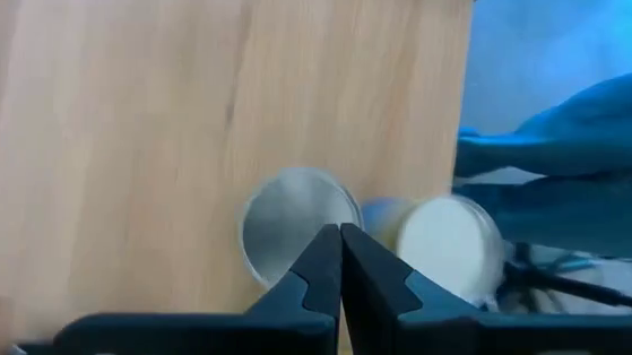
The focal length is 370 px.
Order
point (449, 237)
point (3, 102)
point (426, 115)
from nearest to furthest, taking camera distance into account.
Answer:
point (449, 237), point (426, 115), point (3, 102)

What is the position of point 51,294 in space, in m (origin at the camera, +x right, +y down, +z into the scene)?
(-0.278, 0.123, 0.370)

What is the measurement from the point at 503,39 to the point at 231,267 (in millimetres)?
1589

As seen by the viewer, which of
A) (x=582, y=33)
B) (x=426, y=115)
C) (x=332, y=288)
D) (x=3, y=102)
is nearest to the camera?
(x=332, y=288)

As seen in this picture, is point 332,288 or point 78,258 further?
point 78,258

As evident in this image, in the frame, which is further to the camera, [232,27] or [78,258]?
[232,27]

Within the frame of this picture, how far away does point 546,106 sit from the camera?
5.173ft

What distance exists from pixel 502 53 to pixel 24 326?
68.17 inches

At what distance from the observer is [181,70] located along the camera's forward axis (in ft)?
1.38

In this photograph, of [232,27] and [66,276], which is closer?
[66,276]

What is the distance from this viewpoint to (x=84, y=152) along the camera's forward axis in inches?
15.24

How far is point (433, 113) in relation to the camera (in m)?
0.33

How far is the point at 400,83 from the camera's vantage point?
325 millimetres

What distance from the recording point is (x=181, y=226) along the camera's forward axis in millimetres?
408

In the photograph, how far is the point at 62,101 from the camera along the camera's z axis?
385 mm

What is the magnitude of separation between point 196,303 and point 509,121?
1.50 metres

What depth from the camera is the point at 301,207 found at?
0.652ft

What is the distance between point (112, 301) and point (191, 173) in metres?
0.16

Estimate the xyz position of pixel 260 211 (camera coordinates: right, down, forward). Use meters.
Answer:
(-0.029, 0.018, 0.193)

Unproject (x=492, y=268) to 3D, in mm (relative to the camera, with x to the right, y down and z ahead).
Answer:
(107, 55, 226)

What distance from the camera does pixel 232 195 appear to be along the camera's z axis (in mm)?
281

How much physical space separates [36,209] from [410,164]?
384mm

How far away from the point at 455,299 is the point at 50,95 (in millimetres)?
460
